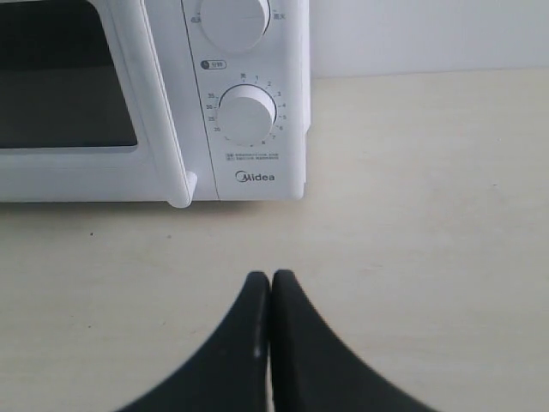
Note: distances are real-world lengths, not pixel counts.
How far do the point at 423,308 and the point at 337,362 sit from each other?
10.49 inches

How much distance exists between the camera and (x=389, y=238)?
372mm

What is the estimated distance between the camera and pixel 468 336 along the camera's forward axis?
292mm

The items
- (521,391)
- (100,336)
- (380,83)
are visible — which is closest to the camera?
(521,391)

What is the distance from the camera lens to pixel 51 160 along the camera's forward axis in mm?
366

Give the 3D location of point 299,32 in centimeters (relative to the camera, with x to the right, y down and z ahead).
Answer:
(1.9, -11.1, 30.2)

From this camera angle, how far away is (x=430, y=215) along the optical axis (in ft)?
1.287

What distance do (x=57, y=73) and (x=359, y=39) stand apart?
43.3 cm

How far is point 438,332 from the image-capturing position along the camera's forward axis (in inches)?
11.63

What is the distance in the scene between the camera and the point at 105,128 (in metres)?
0.351

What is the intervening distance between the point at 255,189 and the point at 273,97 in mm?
93

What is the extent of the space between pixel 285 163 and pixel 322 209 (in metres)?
0.072

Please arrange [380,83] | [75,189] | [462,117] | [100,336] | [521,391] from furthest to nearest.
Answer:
[380,83]
[462,117]
[75,189]
[100,336]
[521,391]

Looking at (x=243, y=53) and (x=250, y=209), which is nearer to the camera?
(x=243, y=53)

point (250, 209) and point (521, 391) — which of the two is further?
point (250, 209)

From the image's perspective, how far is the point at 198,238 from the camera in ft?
1.275

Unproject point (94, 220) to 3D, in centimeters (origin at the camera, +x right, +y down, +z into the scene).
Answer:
(-17.6, 3.2, 42.1)

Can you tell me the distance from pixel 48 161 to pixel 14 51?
0.092 metres

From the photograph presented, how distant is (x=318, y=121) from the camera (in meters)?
0.554

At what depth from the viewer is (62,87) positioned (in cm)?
33.8

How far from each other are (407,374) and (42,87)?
342 mm

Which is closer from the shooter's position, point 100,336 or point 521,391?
point 521,391

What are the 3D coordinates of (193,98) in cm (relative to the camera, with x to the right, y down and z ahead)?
(-6.3, -7.1, 33.5)
